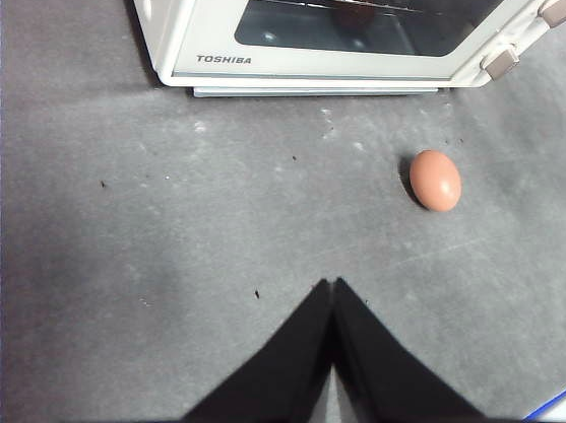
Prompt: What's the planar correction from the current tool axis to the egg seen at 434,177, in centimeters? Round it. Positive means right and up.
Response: (+9, -7)

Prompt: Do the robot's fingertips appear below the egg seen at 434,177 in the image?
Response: yes

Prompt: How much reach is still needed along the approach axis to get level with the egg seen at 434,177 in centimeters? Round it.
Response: 29

